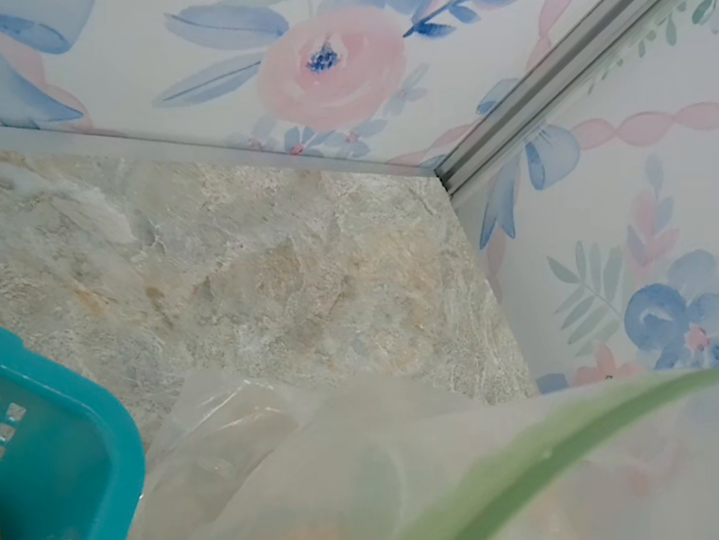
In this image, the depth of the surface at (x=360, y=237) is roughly 0.58 m.
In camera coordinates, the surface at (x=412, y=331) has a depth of 0.56 m.
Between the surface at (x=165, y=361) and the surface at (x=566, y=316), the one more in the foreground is the surface at (x=165, y=361).
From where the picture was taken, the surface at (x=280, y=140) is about 0.58 m away.
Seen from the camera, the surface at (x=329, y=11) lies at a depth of 0.48 m.
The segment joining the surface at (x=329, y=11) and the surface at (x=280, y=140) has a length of 0.13 m.
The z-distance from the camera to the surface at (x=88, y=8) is 0.39 m.
